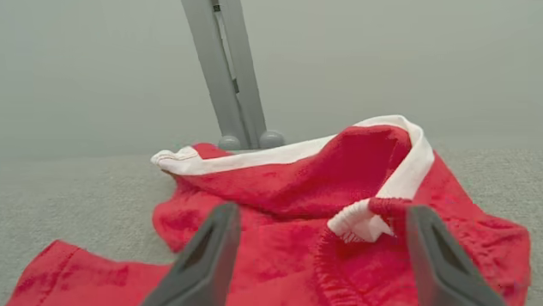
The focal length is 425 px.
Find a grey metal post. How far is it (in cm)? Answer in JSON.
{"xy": [206, 10], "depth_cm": 57.9}
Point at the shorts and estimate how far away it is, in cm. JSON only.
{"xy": [291, 287], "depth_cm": 19.4}
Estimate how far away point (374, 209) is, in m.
0.190
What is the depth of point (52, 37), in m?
0.615
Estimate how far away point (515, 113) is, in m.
0.608
